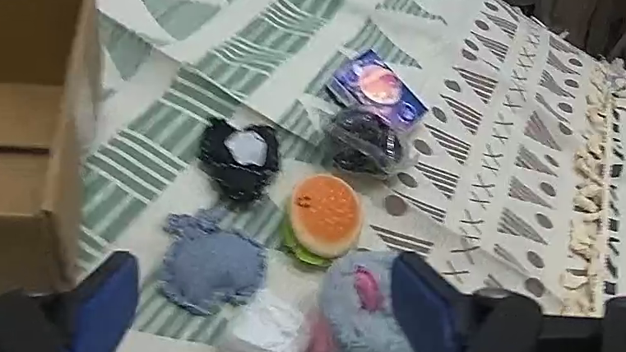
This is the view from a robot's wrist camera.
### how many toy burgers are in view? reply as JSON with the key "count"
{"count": 1}

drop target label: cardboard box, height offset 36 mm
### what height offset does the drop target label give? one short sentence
The height offset for the cardboard box is 36 mm.

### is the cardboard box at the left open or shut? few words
open

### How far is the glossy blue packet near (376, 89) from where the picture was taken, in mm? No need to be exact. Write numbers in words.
Four hundred sixty-three millimetres.

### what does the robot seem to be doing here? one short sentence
It seems to be picking up small items from the cloth, perhaps to put them in the box.

